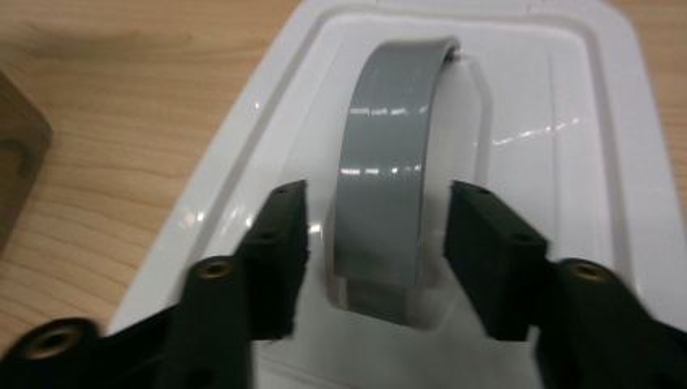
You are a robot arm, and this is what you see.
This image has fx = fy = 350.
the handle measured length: 9.2 cm.
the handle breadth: 2.4 cm.
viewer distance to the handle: 9.7 cm.
